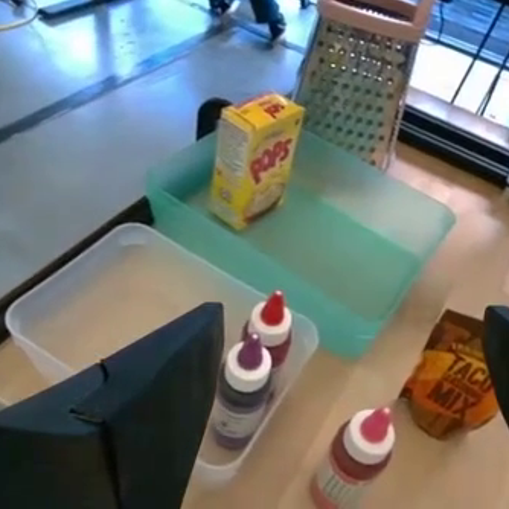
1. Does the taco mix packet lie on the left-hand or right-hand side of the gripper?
The taco mix packet is positioned to the gripper's right.
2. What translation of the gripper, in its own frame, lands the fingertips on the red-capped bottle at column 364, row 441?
Using the gripper's own axes, the move from the fingertips to the red-capped bottle at column 364, row 441 is 0.9 inches right, 5.8 inches down and 5.0 inches forward.
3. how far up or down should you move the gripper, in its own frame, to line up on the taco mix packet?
Looking through the wrist camera, the vertical separation between the gripper's forward line and the taco mix packet is 6.9 inches down.
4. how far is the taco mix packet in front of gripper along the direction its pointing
Along the gripper's pointing direction, the taco mix packet lies ahead of the fingertips by 8.1 inches.
